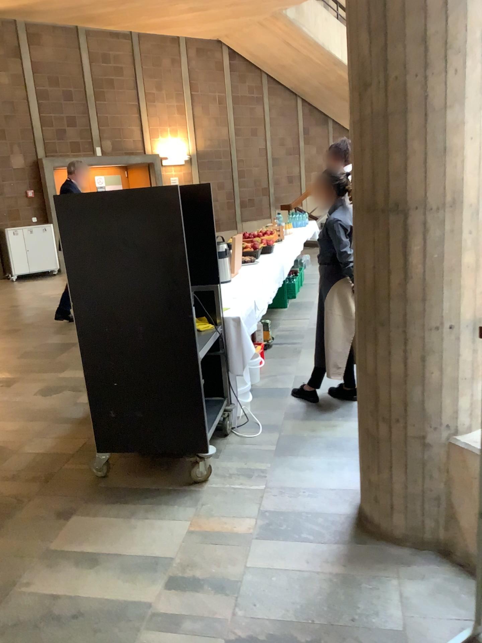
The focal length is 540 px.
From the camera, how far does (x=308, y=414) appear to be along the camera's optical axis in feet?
11.6

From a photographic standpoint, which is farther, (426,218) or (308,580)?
(308,580)

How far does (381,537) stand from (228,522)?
682mm

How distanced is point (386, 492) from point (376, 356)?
23.1 inches

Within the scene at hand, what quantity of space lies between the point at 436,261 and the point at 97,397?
71.7 inches

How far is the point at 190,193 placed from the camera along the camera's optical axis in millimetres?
2568

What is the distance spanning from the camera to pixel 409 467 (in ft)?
6.95

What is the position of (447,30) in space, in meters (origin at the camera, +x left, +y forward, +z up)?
(-0.65, 1.69, 0.91)

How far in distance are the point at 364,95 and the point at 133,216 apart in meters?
1.17

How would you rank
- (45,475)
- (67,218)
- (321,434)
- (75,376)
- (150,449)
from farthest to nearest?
(75,376) → (321,434) → (45,475) → (150,449) → (67,218)

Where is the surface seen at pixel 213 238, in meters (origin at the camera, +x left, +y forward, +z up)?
(0.16, 3.04, 0.46)

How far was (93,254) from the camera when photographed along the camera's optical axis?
8.53 ft

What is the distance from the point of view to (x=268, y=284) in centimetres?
427

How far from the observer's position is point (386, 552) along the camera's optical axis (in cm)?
219

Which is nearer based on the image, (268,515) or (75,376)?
(268,515)

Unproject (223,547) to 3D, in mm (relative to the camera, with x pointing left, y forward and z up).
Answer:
(80, 2301, -977)

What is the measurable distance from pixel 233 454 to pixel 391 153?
1907mm

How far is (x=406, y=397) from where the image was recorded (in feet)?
6.71

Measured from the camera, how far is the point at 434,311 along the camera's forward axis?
1.93 metres

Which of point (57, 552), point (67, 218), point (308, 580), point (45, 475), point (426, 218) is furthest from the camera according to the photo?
point (45, 475)

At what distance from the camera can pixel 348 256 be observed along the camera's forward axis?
3.28 metres

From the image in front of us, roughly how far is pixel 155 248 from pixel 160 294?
8.6 inches

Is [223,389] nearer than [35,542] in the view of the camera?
No
